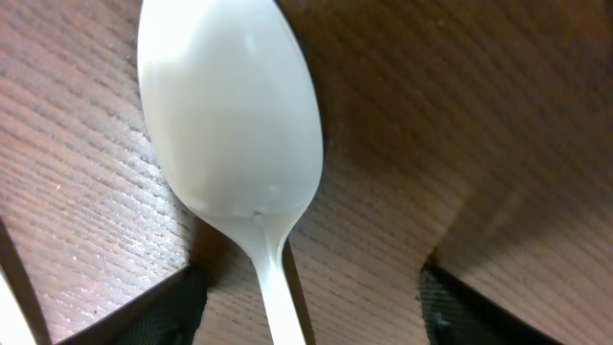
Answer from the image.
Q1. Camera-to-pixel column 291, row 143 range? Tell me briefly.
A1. Roughly 70 millimeters.

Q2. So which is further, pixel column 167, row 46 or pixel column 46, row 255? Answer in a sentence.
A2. Pixel column 46, row 255 is more distant.

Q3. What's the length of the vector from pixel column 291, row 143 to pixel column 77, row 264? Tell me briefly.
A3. Somewhere around 78 millimeters.

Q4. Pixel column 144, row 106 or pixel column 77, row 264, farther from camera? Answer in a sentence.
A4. I think pixel column 77, row 264.

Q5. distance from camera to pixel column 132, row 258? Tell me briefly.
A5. 91 millimeters, roughly.

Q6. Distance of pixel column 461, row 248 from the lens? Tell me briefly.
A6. Somewhere near 89 millimeters.

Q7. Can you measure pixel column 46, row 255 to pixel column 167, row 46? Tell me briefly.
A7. Straight line: 76 millimeters.

